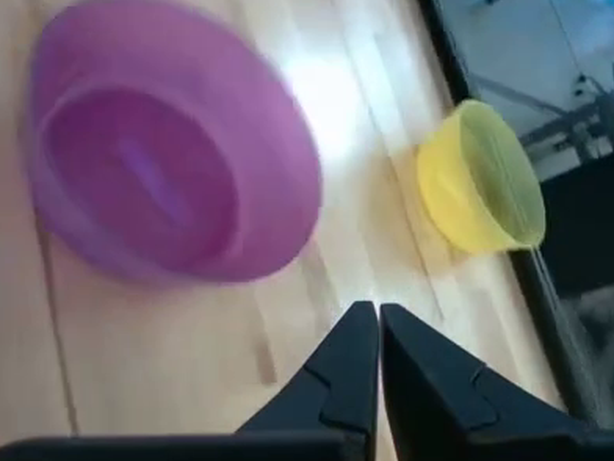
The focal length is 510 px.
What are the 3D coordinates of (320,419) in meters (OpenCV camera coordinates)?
(0.002, 0.022, 0.060)

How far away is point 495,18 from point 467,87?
3.066 meters

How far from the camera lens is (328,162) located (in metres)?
0.323

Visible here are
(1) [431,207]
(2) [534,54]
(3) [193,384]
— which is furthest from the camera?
(2) [534,54]

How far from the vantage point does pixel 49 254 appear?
0.192 metres

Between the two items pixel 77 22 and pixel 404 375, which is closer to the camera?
pixel 404 375

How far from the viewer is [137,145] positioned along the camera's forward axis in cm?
22.0

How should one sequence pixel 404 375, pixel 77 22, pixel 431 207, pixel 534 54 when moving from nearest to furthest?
pixel 404 375 → pixel 77 22 → pixel 431 207 → pixel 534 54

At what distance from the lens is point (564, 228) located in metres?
2.472

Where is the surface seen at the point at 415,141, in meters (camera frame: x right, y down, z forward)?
(0.087, -0.070, 0.403)

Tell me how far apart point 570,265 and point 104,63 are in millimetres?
2707

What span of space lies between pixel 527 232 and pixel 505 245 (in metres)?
0.032

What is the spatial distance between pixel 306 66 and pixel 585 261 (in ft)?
8.272

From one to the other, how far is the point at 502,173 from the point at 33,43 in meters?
0.320

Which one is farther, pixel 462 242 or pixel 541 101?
pixel 541 101

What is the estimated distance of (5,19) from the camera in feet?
0.725

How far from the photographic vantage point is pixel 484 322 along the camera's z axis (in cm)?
36.4

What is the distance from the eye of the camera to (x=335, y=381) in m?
0.069

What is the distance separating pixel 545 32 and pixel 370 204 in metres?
3.160

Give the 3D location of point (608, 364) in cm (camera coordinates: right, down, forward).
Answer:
(187.3, 83.2, 301.2)

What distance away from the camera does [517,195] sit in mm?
383

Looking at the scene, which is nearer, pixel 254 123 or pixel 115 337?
pixel 115 337

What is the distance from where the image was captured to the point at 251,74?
22.2 cm
